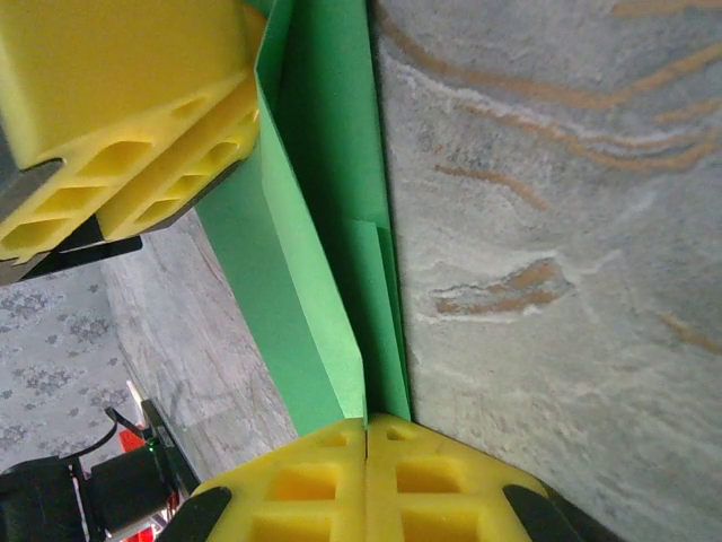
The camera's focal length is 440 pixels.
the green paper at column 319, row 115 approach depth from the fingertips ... 1.5 centimetres
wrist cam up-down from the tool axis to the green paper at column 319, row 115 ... up 6.3 centimetres
